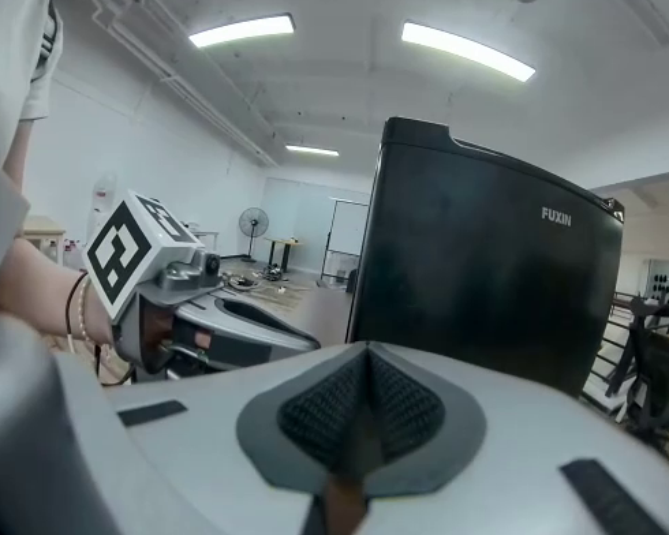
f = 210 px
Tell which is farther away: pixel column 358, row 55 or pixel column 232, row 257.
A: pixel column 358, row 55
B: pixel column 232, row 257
B: pixel column 232, row 257
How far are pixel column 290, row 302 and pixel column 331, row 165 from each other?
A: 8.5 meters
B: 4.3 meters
B: 4.3 meters
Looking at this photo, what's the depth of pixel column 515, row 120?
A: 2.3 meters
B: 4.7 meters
A: 2.3 meters
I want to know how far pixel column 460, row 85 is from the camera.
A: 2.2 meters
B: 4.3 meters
A: 2.2 meters
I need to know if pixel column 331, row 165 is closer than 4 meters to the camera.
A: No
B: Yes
A: No
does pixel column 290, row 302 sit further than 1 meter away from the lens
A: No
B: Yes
B: Yes
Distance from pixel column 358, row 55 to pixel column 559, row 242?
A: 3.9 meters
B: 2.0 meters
A: 3.9 meters
